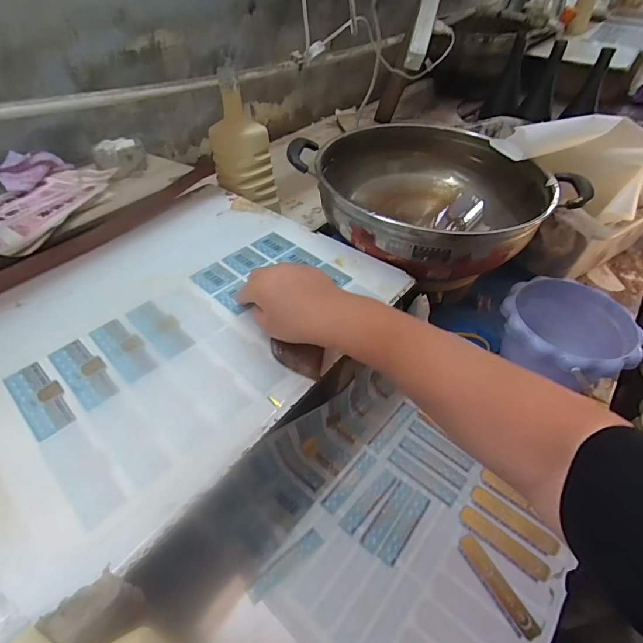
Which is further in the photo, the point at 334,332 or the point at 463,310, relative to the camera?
the point at 463,310

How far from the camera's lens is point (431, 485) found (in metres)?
0.461

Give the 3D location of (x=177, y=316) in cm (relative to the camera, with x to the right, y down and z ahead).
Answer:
(-16.3, -0.6, 46.1)

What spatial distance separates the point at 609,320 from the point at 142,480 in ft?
1.846

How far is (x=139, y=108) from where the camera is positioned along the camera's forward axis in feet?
2.619

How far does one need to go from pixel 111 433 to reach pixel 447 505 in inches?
13.85

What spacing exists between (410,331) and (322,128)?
1.040 metres

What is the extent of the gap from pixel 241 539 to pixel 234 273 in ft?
0.987

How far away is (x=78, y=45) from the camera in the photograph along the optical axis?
2.178ft

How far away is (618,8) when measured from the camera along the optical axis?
2038mm

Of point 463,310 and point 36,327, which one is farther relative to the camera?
point 463,310

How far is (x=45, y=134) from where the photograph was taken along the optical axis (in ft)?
2.238

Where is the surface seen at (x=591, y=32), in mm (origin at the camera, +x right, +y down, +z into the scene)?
(1051, -1124, 1580)

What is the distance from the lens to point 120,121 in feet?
2.551

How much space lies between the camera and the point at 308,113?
1.193m

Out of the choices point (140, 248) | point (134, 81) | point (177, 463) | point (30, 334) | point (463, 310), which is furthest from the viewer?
point (134, 81)

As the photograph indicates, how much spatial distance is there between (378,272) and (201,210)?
294mm

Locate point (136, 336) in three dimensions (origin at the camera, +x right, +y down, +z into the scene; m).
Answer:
(-0.202, 0.016, 0.443)

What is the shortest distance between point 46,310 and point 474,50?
4.597ft

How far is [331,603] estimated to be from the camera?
1.255ft

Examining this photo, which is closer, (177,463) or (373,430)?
(177,463)

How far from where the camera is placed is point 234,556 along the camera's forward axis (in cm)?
39.7

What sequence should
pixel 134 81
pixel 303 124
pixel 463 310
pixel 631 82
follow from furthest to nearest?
pixel 631 82 > pixel 303 124 > pixel 134 81 > pixel 463 310
